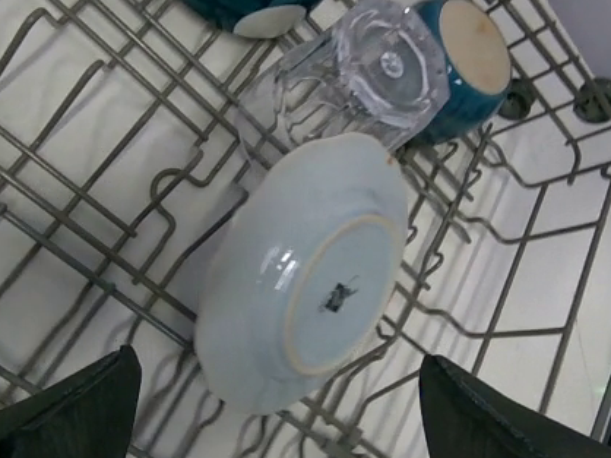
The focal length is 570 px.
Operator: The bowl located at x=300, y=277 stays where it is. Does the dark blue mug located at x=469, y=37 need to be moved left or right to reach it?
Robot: Left.
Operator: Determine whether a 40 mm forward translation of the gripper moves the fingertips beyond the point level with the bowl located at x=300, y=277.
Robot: Nope.
